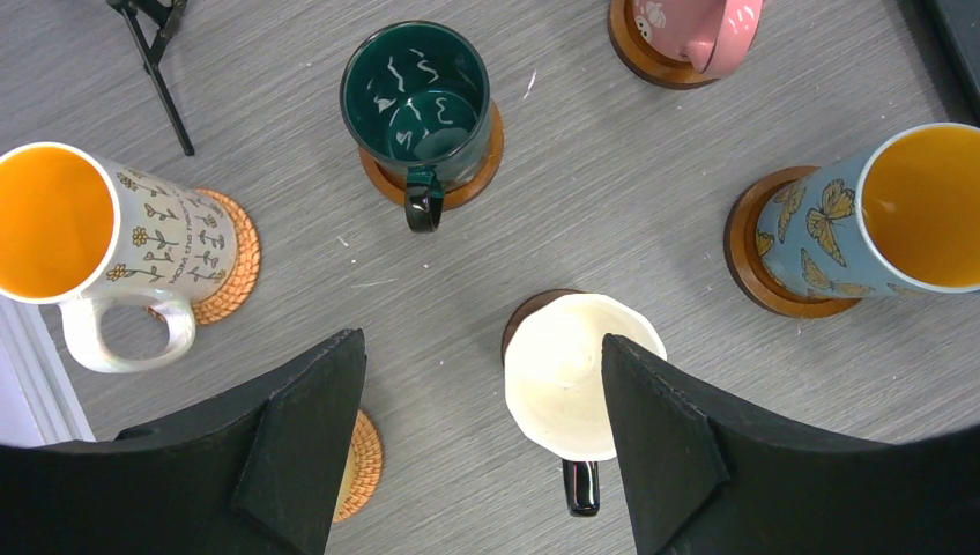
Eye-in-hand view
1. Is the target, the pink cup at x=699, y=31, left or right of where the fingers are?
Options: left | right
right
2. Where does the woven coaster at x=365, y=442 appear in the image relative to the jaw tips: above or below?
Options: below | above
below
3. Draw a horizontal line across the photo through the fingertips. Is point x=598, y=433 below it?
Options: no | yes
yes
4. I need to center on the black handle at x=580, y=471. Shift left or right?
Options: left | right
right
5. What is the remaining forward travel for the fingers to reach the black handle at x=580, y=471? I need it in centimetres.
0.8 centimeters
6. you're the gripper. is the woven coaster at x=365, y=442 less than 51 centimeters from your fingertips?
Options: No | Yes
Yes
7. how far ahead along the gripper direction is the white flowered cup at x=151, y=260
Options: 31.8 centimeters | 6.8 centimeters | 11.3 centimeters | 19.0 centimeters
11.3 centimeters
